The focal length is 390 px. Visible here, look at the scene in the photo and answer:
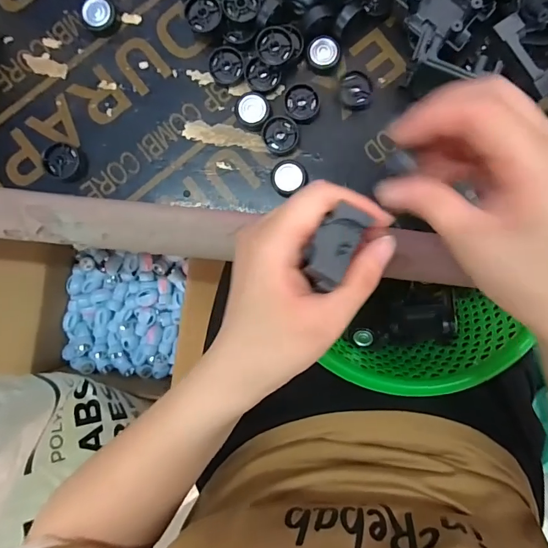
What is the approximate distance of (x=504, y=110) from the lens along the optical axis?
0.497ft

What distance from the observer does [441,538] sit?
227mm

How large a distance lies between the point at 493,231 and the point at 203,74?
218 millimetres

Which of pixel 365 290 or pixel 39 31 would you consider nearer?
pixel 365 290

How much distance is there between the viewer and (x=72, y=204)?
27.2 centimetres

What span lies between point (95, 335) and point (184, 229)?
75.0 centimetres

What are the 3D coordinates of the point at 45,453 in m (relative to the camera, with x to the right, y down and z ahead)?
(-0.322, 0.255, 0.627)

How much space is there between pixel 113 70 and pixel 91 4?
0.042 m

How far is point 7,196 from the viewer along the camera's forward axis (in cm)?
28.0

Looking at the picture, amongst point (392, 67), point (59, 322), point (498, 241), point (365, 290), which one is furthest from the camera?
point (59, 322)

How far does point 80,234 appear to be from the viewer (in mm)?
279

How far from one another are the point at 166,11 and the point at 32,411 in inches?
20.45

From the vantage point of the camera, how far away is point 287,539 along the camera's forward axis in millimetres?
230

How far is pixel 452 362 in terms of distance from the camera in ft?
1.095

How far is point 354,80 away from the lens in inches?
10.00

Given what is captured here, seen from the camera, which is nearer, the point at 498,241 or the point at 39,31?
the point at 498,241

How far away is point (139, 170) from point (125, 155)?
1.4cm

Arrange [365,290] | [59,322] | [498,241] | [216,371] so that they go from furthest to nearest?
[59,322] → [216,371] → [365,290] → [498,241]

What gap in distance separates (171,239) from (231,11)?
6.02 inches

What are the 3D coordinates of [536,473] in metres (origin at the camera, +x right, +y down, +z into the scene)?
(0.255, 0.192, 0.364)

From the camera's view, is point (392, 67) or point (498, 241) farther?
point (392, 67)

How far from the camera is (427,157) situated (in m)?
0.196

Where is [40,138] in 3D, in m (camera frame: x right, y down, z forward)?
(-0.156, -0.094, 0.286)
